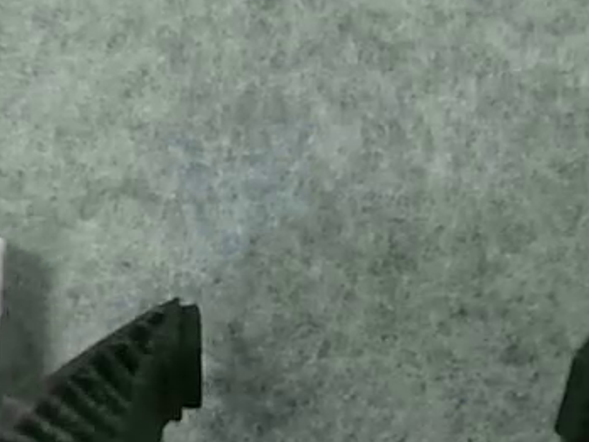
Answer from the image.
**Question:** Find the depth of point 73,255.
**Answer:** about 13 centimetres

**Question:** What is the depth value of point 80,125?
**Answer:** about 13 centimetres

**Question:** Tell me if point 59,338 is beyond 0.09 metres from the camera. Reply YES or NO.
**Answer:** YES

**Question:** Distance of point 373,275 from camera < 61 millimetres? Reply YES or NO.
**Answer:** NO

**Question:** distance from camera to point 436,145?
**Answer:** about 13 centimetres

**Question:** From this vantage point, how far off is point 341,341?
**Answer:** about 13 centimetres

